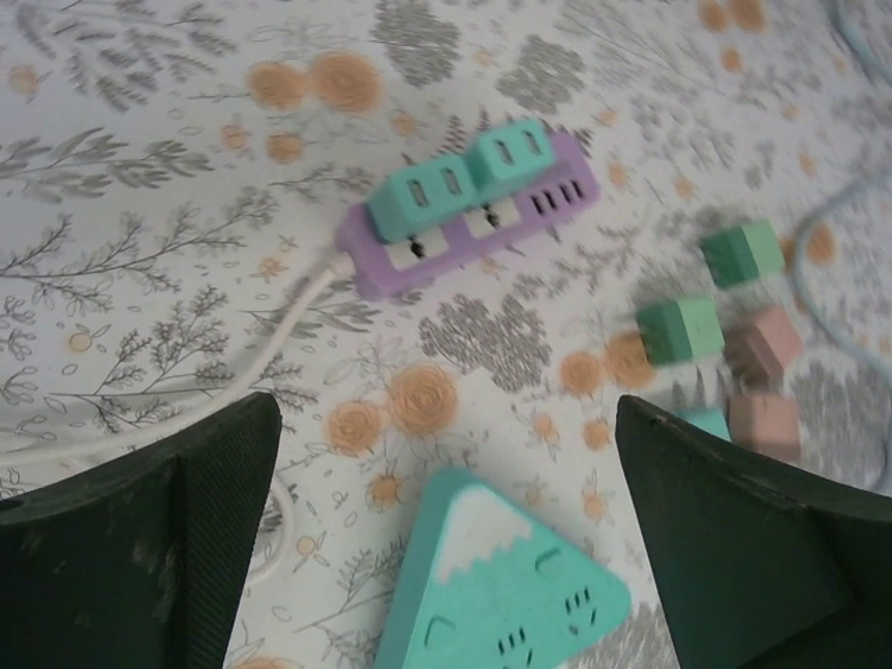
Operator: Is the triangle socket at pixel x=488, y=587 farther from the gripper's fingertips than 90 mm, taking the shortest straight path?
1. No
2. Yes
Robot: 2.
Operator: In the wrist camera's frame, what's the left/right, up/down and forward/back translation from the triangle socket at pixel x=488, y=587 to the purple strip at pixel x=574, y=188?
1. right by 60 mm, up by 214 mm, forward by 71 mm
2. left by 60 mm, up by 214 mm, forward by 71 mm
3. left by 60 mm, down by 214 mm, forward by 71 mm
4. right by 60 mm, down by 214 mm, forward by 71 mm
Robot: 1.
